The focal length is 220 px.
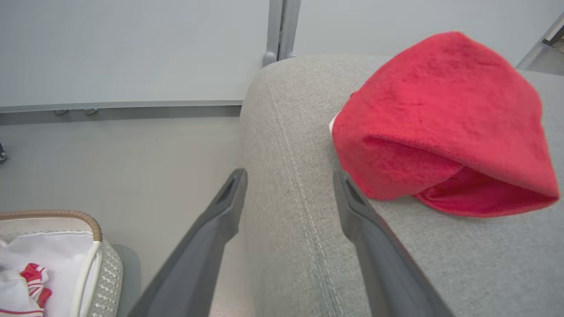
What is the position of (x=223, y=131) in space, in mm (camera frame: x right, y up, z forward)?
(-190, 85, 710)

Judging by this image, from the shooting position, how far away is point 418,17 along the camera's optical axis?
2.031ft

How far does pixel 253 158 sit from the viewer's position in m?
0.287

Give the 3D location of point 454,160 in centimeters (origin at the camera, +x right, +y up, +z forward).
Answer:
(10.7, -0.2, 13.1)

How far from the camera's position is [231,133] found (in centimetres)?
70.9

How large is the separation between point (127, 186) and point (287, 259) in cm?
52.6

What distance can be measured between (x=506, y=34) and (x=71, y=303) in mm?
1369

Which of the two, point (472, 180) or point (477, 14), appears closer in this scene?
point (472, 180)

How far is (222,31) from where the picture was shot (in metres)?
0.548

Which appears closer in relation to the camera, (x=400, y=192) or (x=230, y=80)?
(x=400, y=192)

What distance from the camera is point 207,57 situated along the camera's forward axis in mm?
588

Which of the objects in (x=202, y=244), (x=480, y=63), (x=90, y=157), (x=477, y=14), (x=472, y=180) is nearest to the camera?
(x=202, y=244)

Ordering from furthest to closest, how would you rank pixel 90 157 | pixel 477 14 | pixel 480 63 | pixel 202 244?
pixel 477 14 → pixel 90 157 → pixel 480 63 → pixel 202 244

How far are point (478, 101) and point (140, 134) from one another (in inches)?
30.19

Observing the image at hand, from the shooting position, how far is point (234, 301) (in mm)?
406

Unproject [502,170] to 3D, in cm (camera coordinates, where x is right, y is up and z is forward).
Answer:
(13.2, -0.8, 12.4)

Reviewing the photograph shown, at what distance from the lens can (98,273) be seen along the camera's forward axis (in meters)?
0.295

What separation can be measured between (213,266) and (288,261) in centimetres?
12.9

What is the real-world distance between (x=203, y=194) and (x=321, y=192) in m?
0.429

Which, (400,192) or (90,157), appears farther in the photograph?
(90,157)

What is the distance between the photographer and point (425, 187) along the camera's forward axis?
0.151 metres

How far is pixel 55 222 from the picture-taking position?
0.339m

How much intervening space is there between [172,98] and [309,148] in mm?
585
